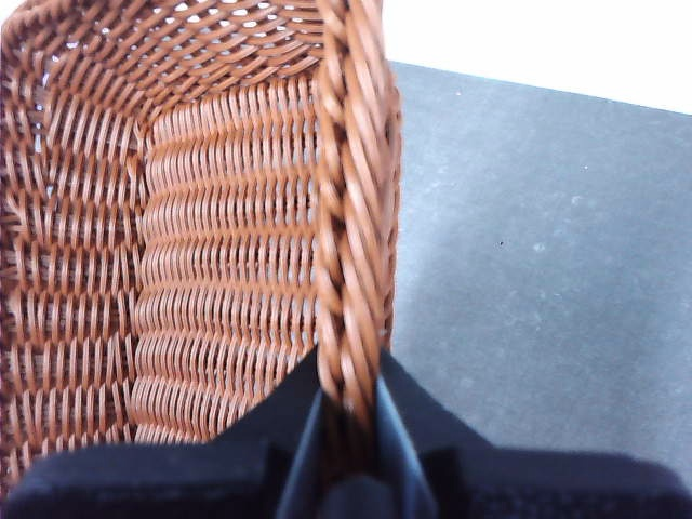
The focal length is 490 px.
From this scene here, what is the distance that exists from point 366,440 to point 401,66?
0.758m

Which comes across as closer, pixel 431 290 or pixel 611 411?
pixel 611 411

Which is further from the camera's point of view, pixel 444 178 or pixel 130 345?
pixel 444 178

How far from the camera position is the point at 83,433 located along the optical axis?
0.742 feet

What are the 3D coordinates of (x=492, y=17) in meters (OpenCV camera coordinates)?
(0.178, -0.310, 0.633)

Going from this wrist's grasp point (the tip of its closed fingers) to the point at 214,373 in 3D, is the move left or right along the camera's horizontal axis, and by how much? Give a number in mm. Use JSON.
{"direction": "left", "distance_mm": 60}

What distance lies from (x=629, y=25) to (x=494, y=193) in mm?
237

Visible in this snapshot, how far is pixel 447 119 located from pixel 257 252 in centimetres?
54.5

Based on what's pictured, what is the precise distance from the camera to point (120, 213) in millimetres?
245

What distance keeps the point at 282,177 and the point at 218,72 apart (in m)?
0.060

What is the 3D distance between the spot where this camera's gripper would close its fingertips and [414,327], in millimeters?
384

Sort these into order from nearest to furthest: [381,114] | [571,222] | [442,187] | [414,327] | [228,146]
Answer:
[381,114]
[228,146]
[414,327]
[571,222]
[442,187]

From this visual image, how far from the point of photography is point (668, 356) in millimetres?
455

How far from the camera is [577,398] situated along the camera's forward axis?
0.445 m

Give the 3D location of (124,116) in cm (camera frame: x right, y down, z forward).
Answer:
(-11.4, -7.1, 24.4)

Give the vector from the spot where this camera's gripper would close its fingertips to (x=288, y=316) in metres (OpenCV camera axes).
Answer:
(-0.026, -0.003, 0.059)

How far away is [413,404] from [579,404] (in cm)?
41.0

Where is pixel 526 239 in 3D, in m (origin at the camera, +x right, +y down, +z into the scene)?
(0.193, -0.021, 0.551)

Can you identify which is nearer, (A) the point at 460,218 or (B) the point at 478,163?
(A) the point at 460,218

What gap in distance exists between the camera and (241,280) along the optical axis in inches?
8.19

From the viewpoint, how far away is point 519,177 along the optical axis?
23.79 inches

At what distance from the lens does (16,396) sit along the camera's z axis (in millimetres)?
213

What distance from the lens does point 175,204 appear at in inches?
9.31

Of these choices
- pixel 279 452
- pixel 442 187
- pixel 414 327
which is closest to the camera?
pixel 279 452

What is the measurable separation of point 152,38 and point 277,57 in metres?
0.054

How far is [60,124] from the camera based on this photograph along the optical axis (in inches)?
9.01

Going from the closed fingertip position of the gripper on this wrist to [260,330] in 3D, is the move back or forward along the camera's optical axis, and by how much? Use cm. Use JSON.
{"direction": "forward", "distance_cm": 6.6}
